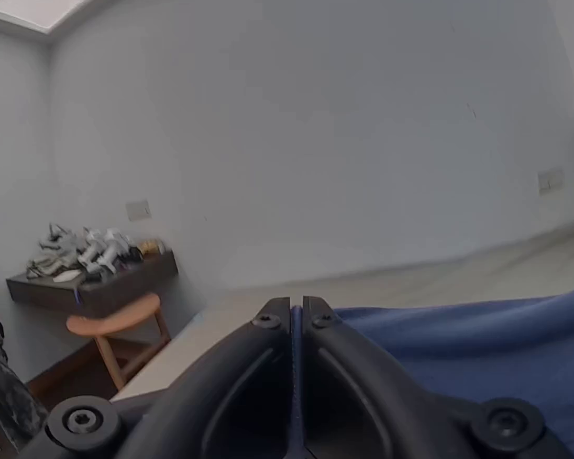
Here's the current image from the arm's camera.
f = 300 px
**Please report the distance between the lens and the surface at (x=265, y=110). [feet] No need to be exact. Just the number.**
4

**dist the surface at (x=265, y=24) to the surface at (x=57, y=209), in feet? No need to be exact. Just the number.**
6

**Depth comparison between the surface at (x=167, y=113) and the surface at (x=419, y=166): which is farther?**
surface at (x=167, y=113)

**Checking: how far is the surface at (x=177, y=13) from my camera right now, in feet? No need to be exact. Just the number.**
4

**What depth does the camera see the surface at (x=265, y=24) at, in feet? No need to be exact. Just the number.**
4

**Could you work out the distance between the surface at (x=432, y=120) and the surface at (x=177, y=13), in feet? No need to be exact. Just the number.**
5

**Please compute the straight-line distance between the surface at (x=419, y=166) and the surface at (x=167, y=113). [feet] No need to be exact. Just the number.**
4

